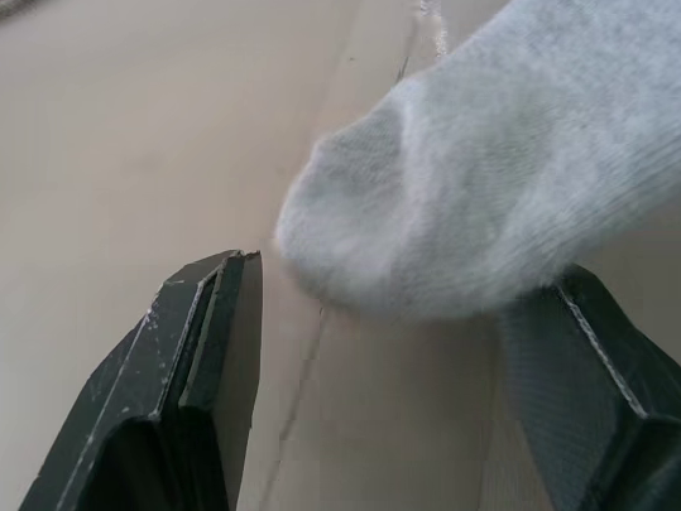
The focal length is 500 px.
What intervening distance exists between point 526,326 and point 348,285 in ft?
0.087

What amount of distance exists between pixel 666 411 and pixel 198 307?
0.059 m

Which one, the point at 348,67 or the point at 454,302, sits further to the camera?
the point at 348,67

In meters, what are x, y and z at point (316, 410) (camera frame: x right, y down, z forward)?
(-0.005, 0.030, 0.097)

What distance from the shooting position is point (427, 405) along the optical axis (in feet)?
0.294

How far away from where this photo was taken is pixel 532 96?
2.96 inches

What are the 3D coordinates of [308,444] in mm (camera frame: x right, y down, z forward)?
(-6, 36, 94)

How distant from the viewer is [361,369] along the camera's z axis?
0.099 m

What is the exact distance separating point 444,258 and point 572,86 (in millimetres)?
32

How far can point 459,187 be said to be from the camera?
0.236 feet

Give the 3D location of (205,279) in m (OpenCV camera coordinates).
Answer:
(-0.020, 0.004, 0.074)

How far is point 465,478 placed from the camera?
0.083m

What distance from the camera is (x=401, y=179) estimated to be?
0.080m

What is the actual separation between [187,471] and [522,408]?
48mm

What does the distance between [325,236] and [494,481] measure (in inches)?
1.91

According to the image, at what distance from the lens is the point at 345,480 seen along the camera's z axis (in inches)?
3.46

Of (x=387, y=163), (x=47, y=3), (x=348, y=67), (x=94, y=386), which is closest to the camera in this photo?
(x=94, y=386)

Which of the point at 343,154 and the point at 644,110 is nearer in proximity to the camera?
the point at 644,110

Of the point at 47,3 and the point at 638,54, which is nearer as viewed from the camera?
the point at 638,54

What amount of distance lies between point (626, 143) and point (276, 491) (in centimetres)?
7.9

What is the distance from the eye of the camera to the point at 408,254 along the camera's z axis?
0.233ft

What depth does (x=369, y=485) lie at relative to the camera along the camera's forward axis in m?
0.086

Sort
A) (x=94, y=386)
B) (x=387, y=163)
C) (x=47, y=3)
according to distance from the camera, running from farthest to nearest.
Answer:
(x=47, y=3) > (x=387, y=163) > (x=94, y=386)
